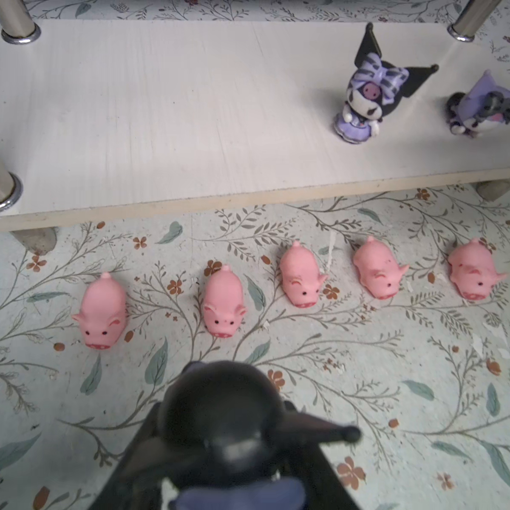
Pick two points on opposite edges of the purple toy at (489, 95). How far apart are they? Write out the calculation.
True size ≈ 4.2 cm
Edges: (478, 80), (509, 122)
Size in pixels = √((509 - 478)² + (122 - 80)²) = 52 px
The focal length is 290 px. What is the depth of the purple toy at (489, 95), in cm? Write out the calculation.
Distance from the camera = focal length × true size / size in pixels = 290 × 4.2 / 52 = 23.4 cm
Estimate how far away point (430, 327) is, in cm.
24.9
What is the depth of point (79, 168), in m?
0.199
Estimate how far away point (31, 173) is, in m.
0.193
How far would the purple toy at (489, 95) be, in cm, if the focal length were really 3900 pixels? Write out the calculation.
Distance from the camera = focal length × true size / size in pixels = 3900 × 4.2 / 52 = 315.0 cm
